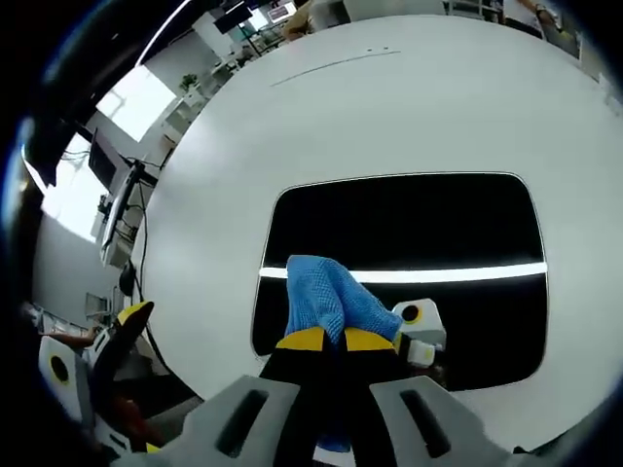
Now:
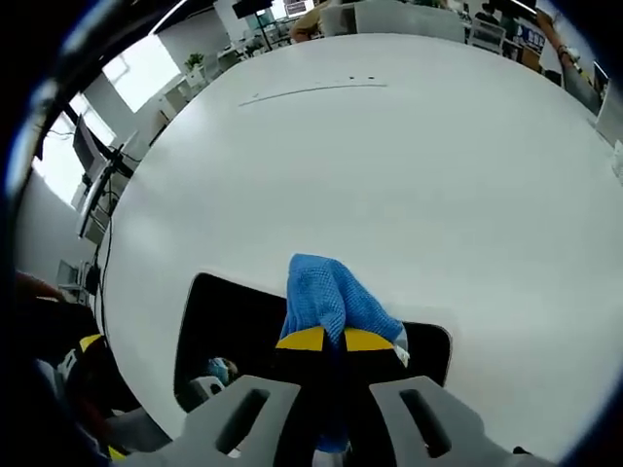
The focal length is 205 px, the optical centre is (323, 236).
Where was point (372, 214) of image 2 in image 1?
[420, 120]
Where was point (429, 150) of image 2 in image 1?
[441, 83]
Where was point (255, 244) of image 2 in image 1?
[331, 158]
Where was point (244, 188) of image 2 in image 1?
[302, 130]
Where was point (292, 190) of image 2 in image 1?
[349, 119]
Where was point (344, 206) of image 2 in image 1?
[397, 120]
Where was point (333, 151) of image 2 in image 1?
[371, 93]
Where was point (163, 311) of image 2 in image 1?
[227, 260]
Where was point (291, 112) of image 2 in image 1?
[320, 81]
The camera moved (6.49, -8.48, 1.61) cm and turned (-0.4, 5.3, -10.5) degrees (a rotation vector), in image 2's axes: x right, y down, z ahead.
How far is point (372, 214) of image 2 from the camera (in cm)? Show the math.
Match in image 1: (420, 120)
Lens distortion: too large to triangulate
Estimated depth ≈ 16.3 cm
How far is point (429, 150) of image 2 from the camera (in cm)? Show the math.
Match in image 1: (441, 83)
Lens distortion: too large to triangulate
Estimated depth ≈ 17.8 cm
